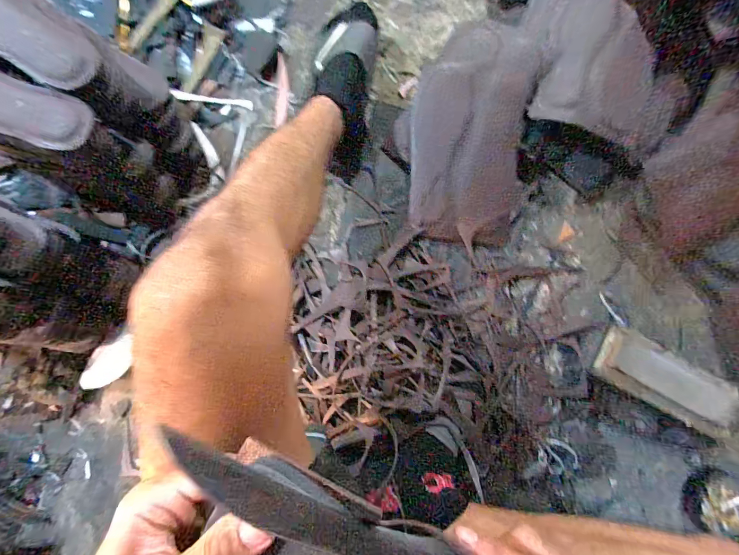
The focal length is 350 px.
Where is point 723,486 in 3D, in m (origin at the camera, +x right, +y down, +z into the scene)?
(0.535, 0.315, 0.533)

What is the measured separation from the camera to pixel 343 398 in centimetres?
49.7

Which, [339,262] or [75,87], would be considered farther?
[339,262]

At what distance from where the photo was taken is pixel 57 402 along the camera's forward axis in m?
0.55

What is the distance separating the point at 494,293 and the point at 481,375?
13.4cm

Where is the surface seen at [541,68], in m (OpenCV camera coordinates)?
(0.272, -0.331, 0.559)

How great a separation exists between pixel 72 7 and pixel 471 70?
64.3cm

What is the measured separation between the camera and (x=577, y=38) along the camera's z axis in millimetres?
557

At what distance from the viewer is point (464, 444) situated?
1.490 feet

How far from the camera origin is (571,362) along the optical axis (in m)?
0.56

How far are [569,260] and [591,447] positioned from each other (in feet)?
0.97

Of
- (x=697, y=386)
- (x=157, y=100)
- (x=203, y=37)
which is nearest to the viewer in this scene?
(x=157, y=100)

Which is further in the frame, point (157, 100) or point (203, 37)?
point (203, 37)

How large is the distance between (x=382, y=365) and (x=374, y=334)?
0.148 ft

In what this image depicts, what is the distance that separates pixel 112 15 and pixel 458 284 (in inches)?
28.17

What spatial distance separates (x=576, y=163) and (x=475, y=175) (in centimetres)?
17.8

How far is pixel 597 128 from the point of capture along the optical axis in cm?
56.9

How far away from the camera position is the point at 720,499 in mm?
537

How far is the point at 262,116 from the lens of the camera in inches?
22.86

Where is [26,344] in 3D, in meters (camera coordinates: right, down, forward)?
(-0.541, 0.105, 0.558)

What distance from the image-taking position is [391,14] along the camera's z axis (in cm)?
62.3

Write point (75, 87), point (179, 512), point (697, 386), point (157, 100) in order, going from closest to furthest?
point (179, 512), point (75, 87), point (157, 100), point (697, 386)

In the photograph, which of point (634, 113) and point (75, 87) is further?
point (634, 113)
